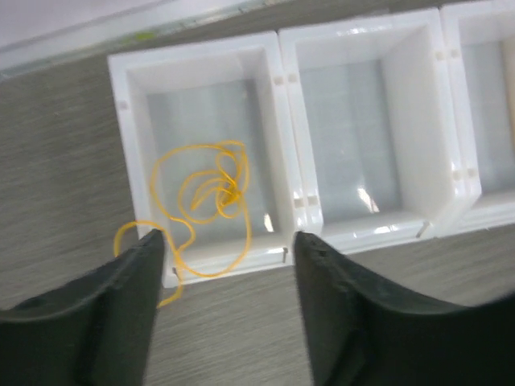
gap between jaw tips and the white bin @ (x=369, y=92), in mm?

Approximately 242 mm.

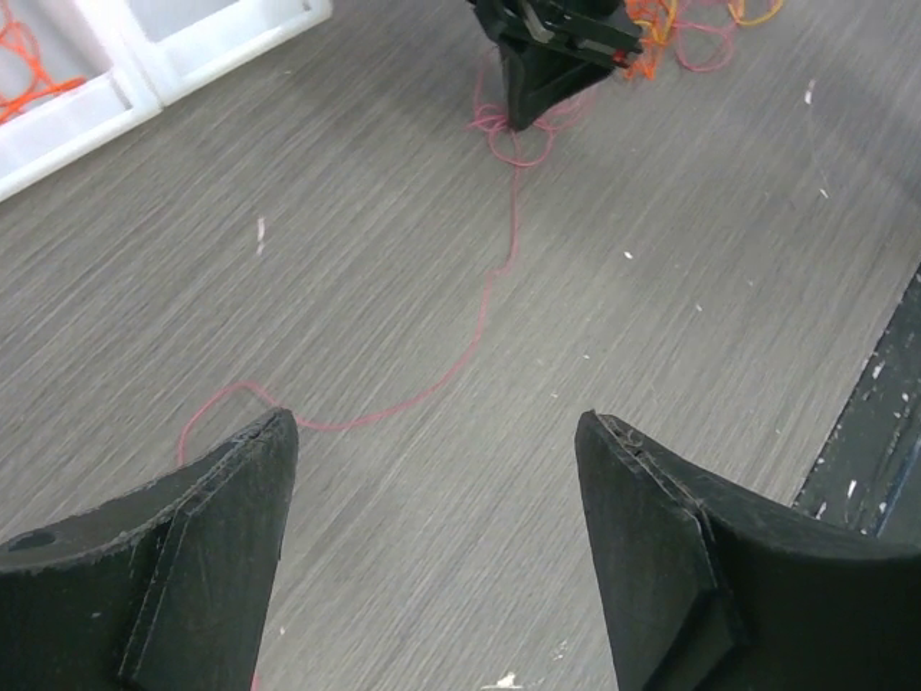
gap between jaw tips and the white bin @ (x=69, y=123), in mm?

Approximately 293 mm.

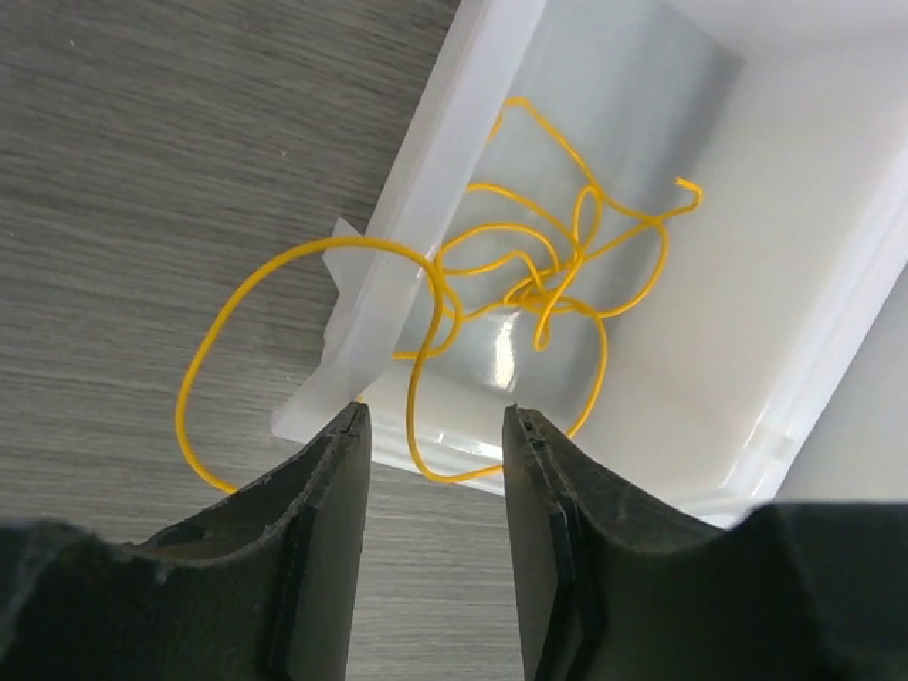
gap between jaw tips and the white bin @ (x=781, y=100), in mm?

Approximately 146 mm.

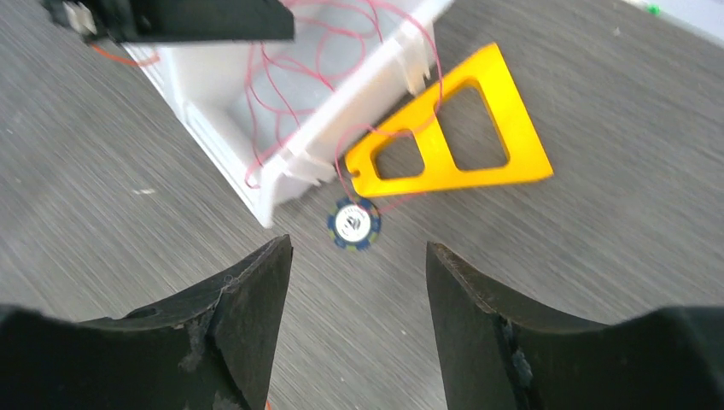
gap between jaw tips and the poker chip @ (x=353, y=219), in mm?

Approximately 123 mm.

